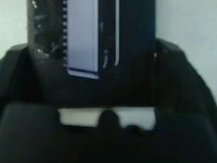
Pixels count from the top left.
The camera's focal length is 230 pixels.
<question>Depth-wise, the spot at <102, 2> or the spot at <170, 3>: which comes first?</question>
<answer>the spot at <102, 2></answer>
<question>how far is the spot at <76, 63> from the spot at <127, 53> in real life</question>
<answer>approximately 2.3 cm</answer>
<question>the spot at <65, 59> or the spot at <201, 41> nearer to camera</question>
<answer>the spot at <65, 59></answer>
